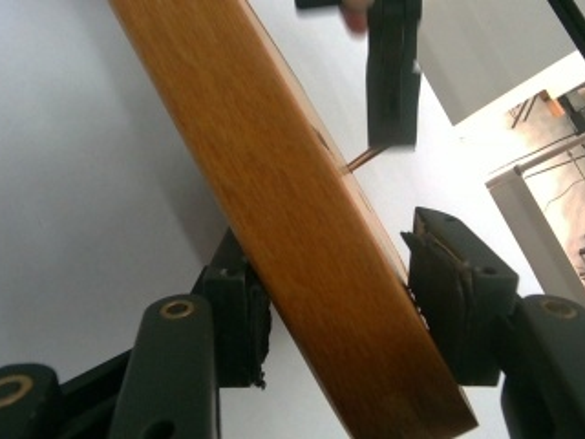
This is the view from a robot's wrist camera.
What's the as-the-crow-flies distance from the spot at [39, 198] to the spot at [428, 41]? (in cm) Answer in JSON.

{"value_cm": 181.2}

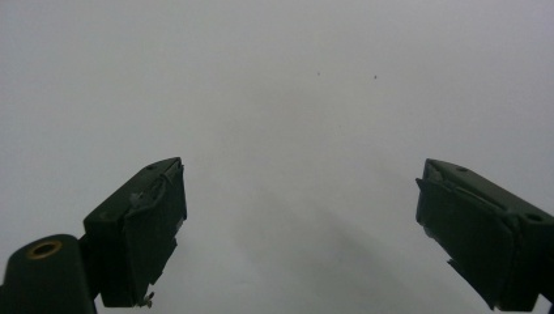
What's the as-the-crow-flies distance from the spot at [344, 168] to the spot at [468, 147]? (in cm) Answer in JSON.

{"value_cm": 7.5}

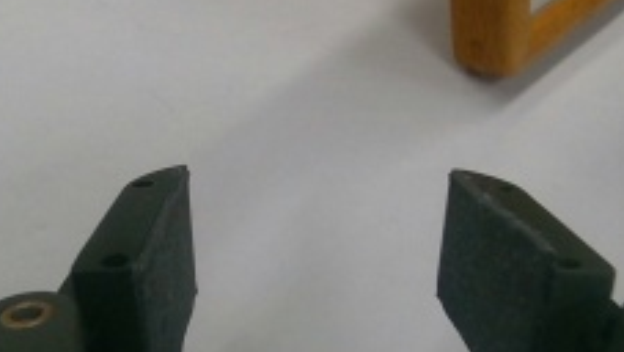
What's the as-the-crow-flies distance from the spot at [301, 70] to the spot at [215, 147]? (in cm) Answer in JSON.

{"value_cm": 4.2}

